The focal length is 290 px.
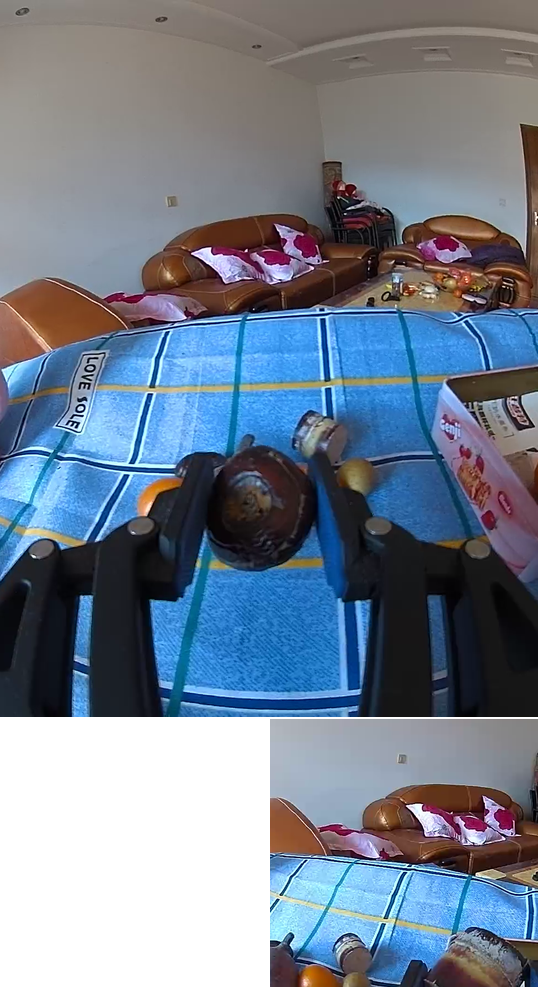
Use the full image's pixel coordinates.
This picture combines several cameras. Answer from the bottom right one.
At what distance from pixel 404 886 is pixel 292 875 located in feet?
0.546

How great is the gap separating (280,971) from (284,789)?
2.220 meters

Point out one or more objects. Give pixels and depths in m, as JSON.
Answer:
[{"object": "small yellow-green fruit", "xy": [356, 986], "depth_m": 0.218}, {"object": "brown beet-like root", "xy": [273, 974], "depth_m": 0.203}]

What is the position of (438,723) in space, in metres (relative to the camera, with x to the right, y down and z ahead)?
(0.303, -1.380, 2.859)

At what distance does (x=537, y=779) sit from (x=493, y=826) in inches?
61.20

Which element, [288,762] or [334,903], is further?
[288,762]

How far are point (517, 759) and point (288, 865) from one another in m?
3.930

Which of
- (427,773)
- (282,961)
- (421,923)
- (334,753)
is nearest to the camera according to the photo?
(282,961)

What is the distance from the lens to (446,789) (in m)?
2.855

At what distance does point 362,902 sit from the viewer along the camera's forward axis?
0.338 metres

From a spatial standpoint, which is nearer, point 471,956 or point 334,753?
point 471,956

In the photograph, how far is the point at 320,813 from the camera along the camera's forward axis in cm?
238.6

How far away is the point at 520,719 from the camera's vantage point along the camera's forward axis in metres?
3.555

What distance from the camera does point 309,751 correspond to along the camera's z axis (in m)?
2.200

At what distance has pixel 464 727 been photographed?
10.032ft

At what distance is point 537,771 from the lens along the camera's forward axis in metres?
3.924

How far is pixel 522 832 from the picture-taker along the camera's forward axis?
3051mm

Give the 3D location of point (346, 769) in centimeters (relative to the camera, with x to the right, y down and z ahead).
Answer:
(-52.4, -72.9, 242.7)
